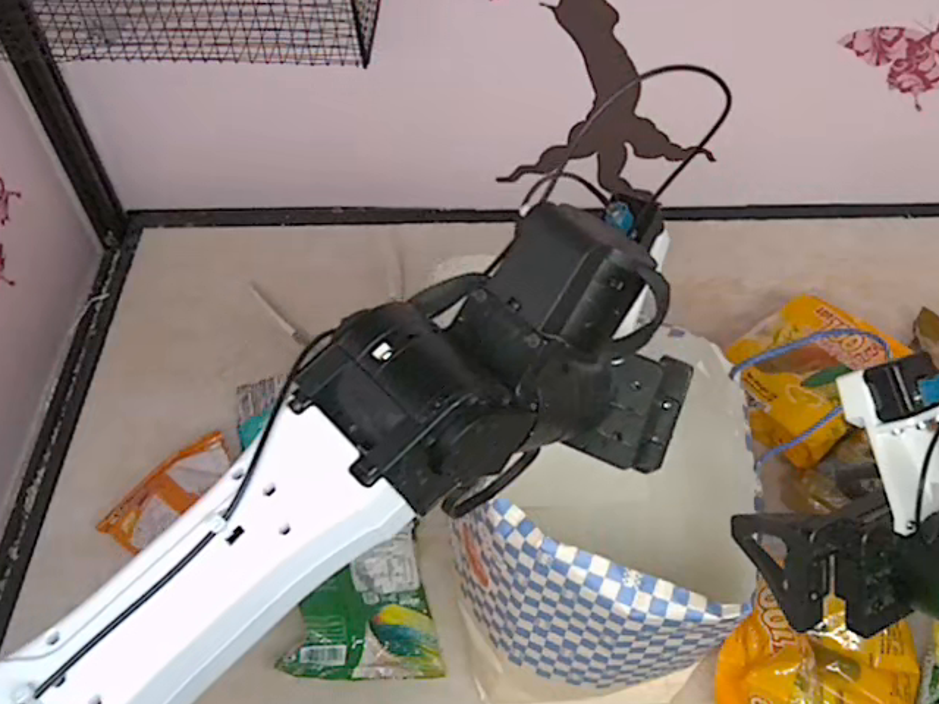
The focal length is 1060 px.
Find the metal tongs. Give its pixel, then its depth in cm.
(278, 316), 112.3 cm
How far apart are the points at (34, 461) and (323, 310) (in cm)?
33.2
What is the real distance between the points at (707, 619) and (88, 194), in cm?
88.6
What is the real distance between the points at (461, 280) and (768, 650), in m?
0.50
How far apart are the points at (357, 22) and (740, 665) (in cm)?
60.8
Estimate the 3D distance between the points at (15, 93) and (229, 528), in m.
0.84
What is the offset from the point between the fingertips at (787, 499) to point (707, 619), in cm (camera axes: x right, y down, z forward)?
-4.7, 8.1, 1.9
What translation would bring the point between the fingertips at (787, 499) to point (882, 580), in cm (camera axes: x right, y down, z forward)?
3.3, 2.7, -9.3
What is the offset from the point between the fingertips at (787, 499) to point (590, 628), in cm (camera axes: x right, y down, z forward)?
-12.3, 10.0, 6.2
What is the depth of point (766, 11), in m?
1.08
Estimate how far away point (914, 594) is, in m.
0.57
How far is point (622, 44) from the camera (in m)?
1.13
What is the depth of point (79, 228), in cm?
123.1
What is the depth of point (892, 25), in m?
1.11
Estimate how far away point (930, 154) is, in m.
1.21
